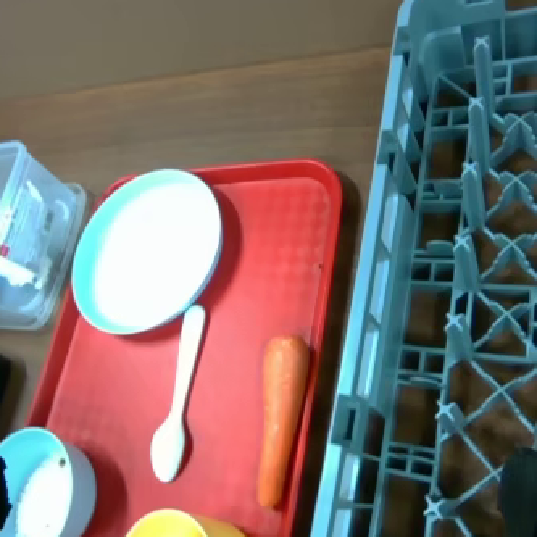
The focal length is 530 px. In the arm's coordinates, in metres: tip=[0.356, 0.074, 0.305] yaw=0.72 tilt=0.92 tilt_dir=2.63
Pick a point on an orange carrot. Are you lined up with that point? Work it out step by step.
Orange carrot: at (286, 355)
Spot straight below the gripper: (421, 501)
Offset right in the image ≈ -0.096 m
Offset up in the image ≈ 0.106 m
Image right, in the arm's axes = (cos(yaw), sin(yaw)) = (cos(0.72), sin(0.72)) = (0.752, 0.659)
Image up, in the arm's axes = (-sin(yaw), cos(yaw)) = (-0.659, 0.752)
Move = offset right × image right + offset up × image up = -0.096 × (0.752, 0.659) + 0.106 × (-0.659, 0.752) = (-0.142, 0.016) m
Goal = tip + move = (0.356, 0.074) + (-0.142, 0.016) = (0.214, 0.090) m
Length of the move = √((-0.142)² + 0.016²) = 0.143 m
Lined up (within 0.02 m)? 0.143 ≥ 0.02, so no
